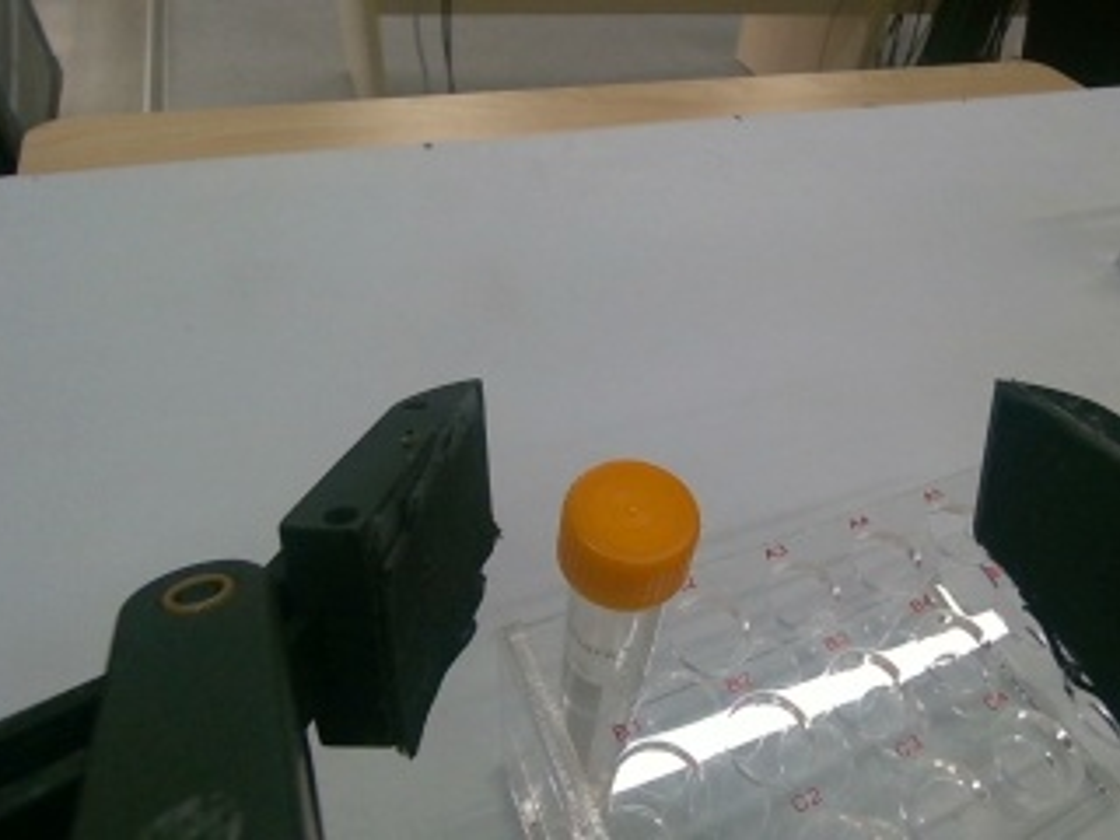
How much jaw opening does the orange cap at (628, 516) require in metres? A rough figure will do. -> 0.02 metres
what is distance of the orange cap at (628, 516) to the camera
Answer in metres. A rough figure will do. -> 0.11 metres
